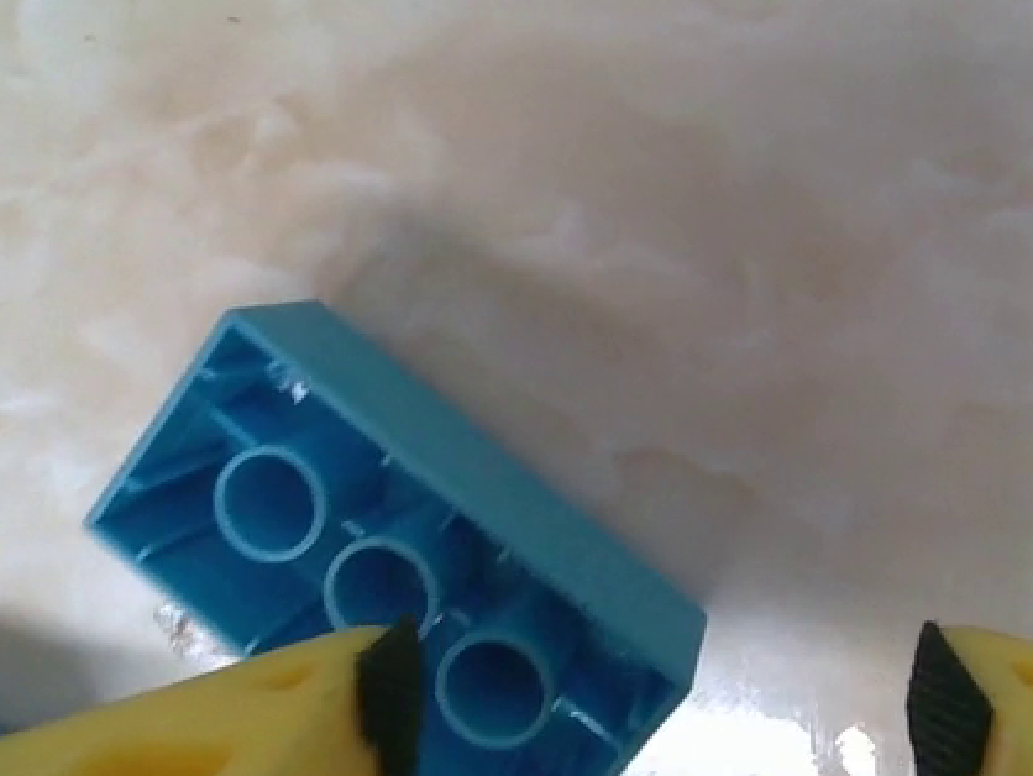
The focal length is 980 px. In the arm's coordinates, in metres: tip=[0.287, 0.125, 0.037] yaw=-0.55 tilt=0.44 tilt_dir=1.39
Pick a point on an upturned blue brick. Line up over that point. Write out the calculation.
Upturned blue brick: pixel (362, 557)
Going straight down, the gripper lands at: (690, 606)
Gap right in the picture ≈ -0.037 m
Gap up in the picture ≈ 0.007 m
Picture right, in the arm's axes = (cos(yaw), sin(yaw)) = (cos(-0.55), sin(-0.55)) = (0.853, -0.523)
Picture up, in the arm's axes = (-sin(yaw), cos(yaw)) = (0.523, 0.853)
Move = gap right · picture right + gap up · picture up = -0.037 · (0.853, -0.523) + 0.007 · (0.523, 0.853) = (-0.028, 0.025) m
Target = tip + move = (0.287, 0.125) + (-0.028, 0.025) = (0.259, 0.150) m
Distance to move = √((-0.028)² + 0.025²) = 0.038 m
Already lined up (within 0.02 m)? 0.038 ≥ 0.02, so no
